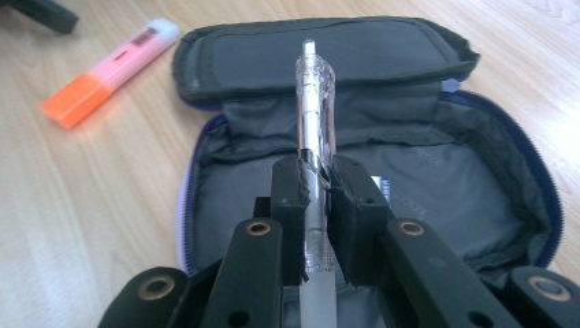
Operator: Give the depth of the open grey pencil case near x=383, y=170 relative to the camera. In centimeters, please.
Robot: 20.4cm
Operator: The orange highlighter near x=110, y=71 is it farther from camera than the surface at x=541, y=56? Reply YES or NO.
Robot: NO
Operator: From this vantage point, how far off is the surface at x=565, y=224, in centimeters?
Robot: 20.1cm
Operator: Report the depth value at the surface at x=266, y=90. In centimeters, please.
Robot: 19.4cm
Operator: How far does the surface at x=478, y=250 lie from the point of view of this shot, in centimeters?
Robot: 17.5cm
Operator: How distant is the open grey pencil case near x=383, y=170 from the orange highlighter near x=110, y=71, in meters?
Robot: 0.213m
